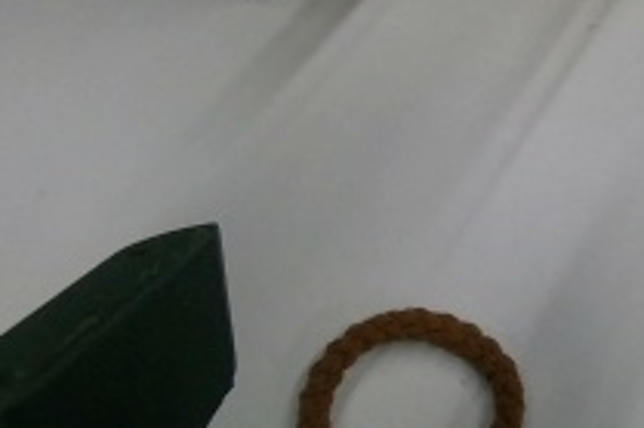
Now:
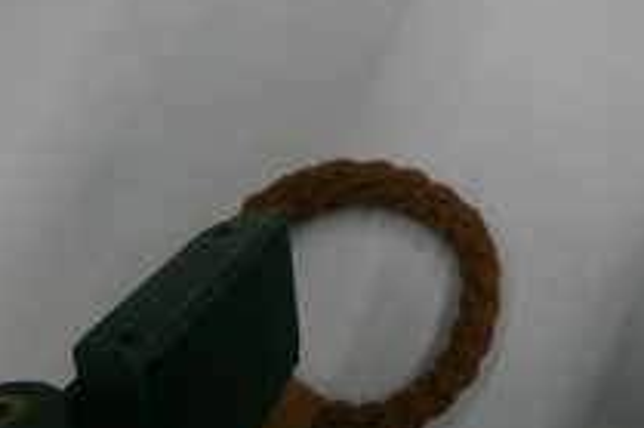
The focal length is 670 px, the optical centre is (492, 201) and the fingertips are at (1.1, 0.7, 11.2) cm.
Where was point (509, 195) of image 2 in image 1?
[538, 353]
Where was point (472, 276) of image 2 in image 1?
[503, 409]
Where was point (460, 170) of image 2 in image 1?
[505, 329]
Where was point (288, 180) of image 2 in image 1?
[358, 327]
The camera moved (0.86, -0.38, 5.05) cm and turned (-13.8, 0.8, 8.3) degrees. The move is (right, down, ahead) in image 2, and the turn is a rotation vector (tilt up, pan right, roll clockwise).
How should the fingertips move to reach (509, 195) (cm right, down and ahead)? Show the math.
In image 1: (538, 353)
Lens distortion: small
With the camera's turn undone = (538, 353) rotated by (13.8, -0.8, -8.3) degrees = (537, 182)
Disparity in x = 537 - 509 = 28 px
Pixels from centre = 537 - 492 = 45 px
Depth = (focal length * move right - pixels from centre * move ahead) / disparity = (670 * 0.86 - 45 * 5.05) / 28 = (576.2 - 227.25) / 28 = 348.95 / 28 = 12.5 cm
Right of the camera = (x - centre x) * depth / focal length = (509 - 492) * 12.5 / 670 = 0.3 cm
Down from the camera = (y - centre y) * depth / focal length = (195 - 201) * 12.5 / 670 = -0.1 cm
From the fingertips = (right, down, depth) - fingertips = (0.3, -0.1, 12.5) - (1.1, 0.7, 11.2) = (-0.8, -0.8, 1.3) cm
Between the fingers? maybe
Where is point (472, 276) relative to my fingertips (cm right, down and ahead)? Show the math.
In image 1: (503, 409)
Lens distortion: small
With the camera's turn undone = (503, 409) rotated by (13.8, -0.8, -8.3) degrees = (511, 239)
Disparity in x = 511 - 472 = 39 px
Pixels from centre = 511 - 492 = 19 px
Depth = (focal length * move right - pixels from centre * move ahead) / disparity = (670 * 0.86 - 19 * 5.05) / 39 = (576.2 - 95.95) / 39 = 480.25 / 39 = 12.3 cm
Right of the camera = (x - centre x) * depth / focal length = (472 - 492) * 12.3 / 670 = -0.4 cm
Down from the camera = (y - centre y) * depth / focal length = (276 - 201) * 12.3 / 670 = 1.4 cm
From the fingertips = (right, down, depth) - fingertips = (-0.4, 1.4, 12.3) - (1.1, 0.7, 11.2) = (-1.5, 0.7, 1.1) cm
Between the fingers? maybe
